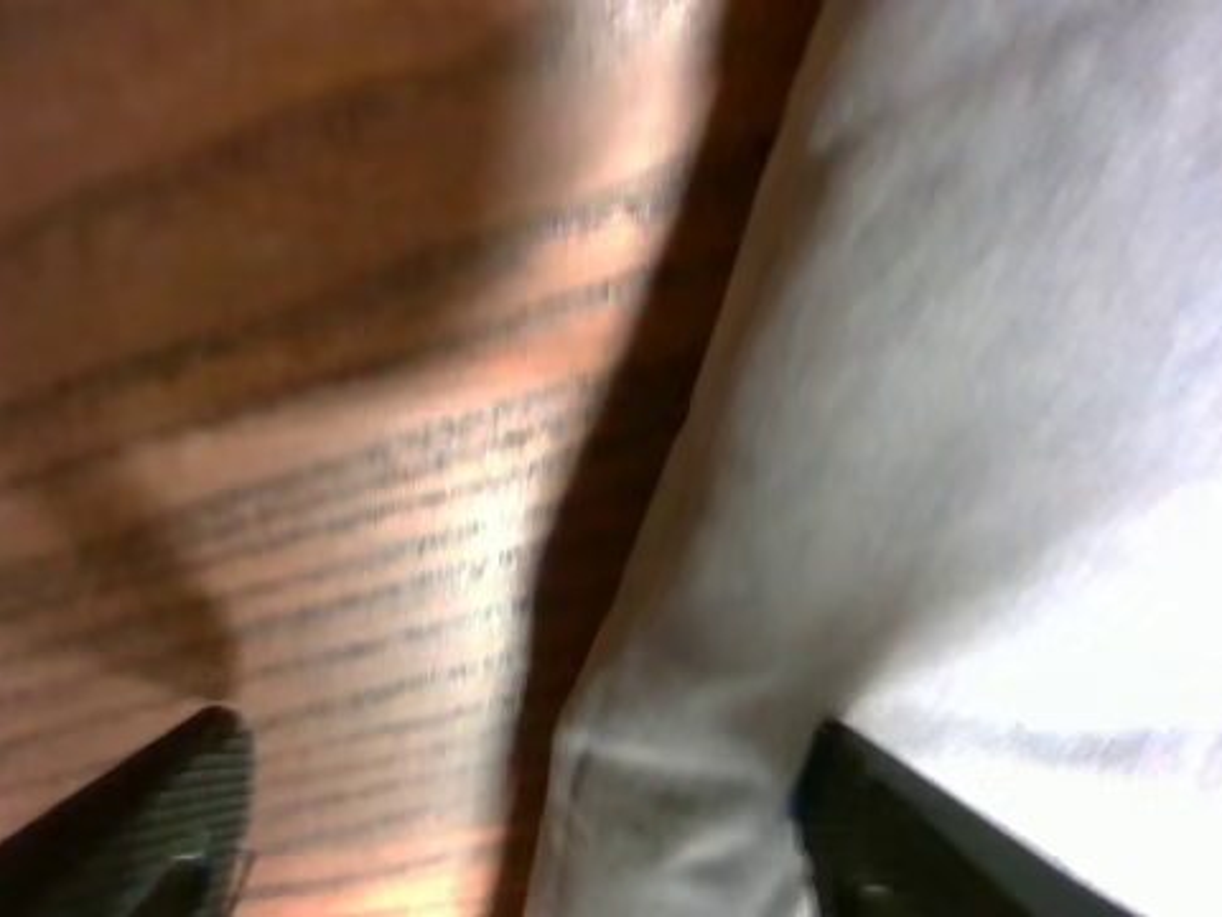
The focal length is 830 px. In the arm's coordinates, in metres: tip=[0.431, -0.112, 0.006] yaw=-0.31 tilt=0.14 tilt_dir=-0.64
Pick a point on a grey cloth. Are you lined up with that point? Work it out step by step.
Grey cloth: pixel (989, 548)
Going straight down, the gripper lands at: (509, 667)
Offset right in the picture ≈ 0.055 m
Offset up in the picture ≈ 0.021 m
Picture right, in the arm's axes = (cos(yaw), sin(yaw)) = (cos(-0.31), sin(-0.31)) = (0.952, -0.305)
Picture up, in the arm's axes = (-sin(yaw), cos(yaw)) = (0.305, 0.952)
Move = offset right * picture right + offset up * picture up = 0.055 * (0.952, -0.305) + 0.021 * (0.305, 0.952) = (0.059, 0.003) m
Target = tip + move = (0.431, -0.112) + (0.059, 0.003) = (0.490, -0.109) m
Length of the move = sqrt(0.059^2 + 0.003^2) = 0.059 m
Lined up (within 0.02 m)? 0.059 >= 0.02, so no
